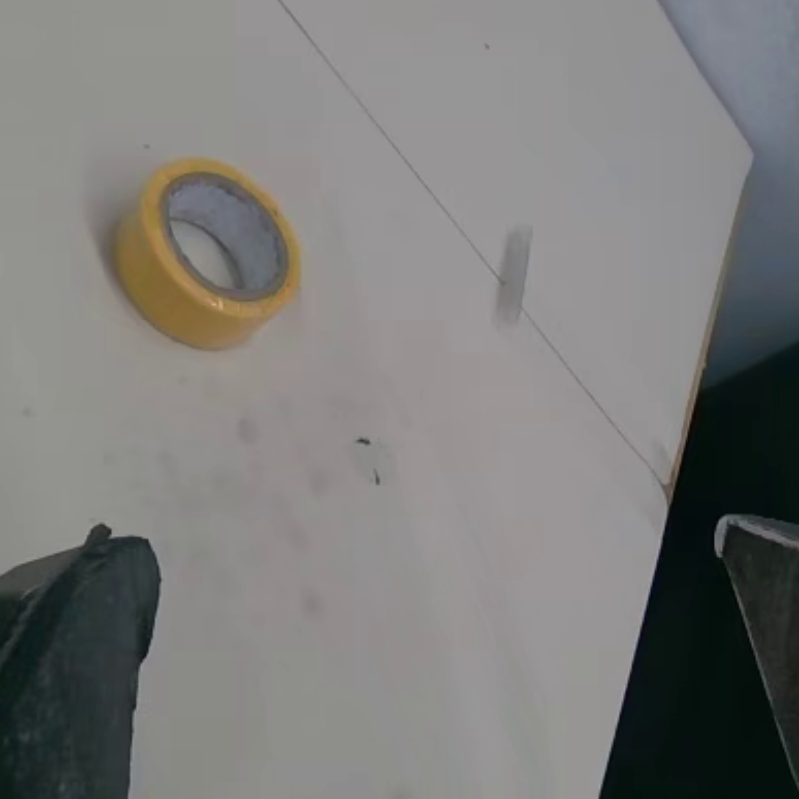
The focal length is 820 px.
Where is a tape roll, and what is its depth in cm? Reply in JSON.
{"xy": [205, 195], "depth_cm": 21.4}
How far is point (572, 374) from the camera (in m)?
0.344
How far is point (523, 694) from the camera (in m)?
0.253
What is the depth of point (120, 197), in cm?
20.9
